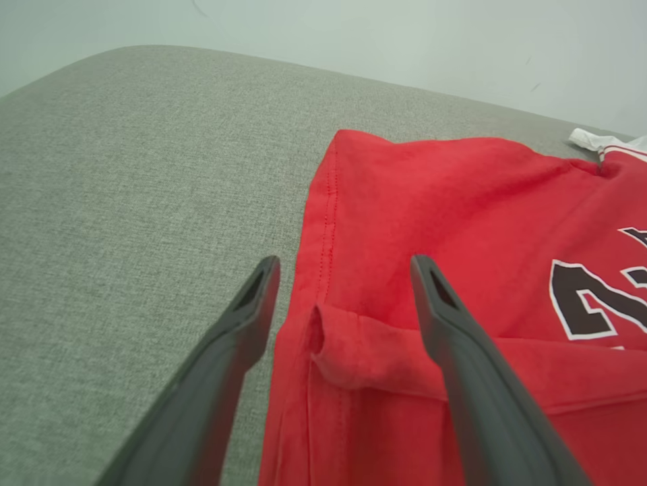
<question>Could you figure out which of pixel (511, 97) and pixel (214, 241) is farther away?</question>
<answer>pixel (511, 97)</answer>
<question>Compute the norm of the vector from pixel (219, 405) to pixel (99, 288).</question>
<answer>about 110 millimeters</answer>
<question>Measure pixel (511, 97) to pixel (123, 137), straight line.</question>
<answer>about 568 millimeters</answer>
<question>What depth would a depth sensor at the camera report for pixel (123, 137)?</question>
<answer>about 213 millimeters</answer>
<question>Length of the straight line joining pixel (88, 456) and pixel (514, 151)?</question>
<answer>about 262 millimeters</answer>
<question>Work out whether pixel (514, 151) or pixel (99, 288) is the more distant one.</question>
<answer>pixel (514, 151)</answer>
